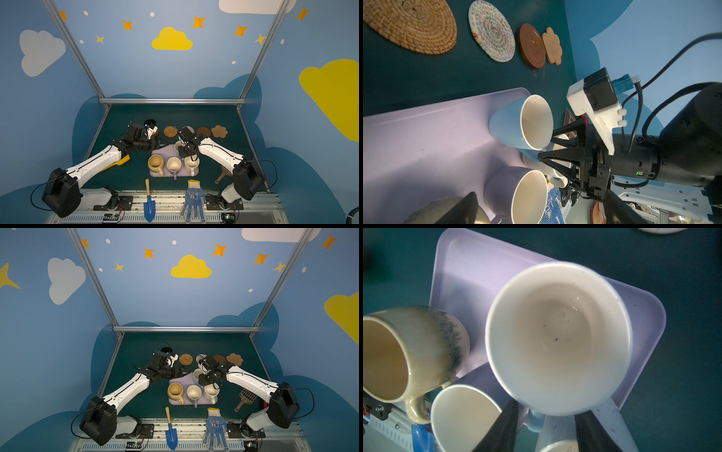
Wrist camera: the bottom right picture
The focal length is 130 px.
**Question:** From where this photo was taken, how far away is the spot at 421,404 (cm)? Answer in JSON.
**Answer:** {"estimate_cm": 14.8}

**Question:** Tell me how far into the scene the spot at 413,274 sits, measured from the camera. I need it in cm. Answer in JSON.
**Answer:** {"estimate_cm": 20.8}

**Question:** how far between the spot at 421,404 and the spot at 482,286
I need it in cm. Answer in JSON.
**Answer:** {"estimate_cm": 15.6}

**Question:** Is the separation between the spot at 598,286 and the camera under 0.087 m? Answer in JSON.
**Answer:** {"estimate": true}

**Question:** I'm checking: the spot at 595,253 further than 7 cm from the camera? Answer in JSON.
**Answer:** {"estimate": true}

